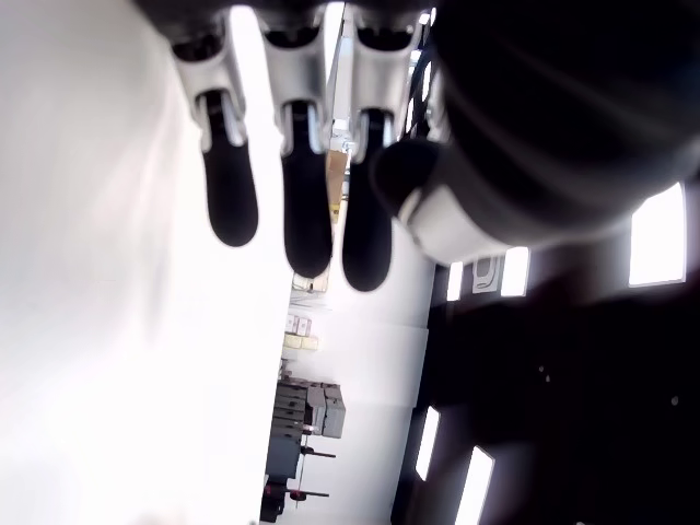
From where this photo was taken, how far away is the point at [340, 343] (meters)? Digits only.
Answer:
4.83
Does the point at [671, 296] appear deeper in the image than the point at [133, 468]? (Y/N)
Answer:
Y
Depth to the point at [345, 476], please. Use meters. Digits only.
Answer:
4.85
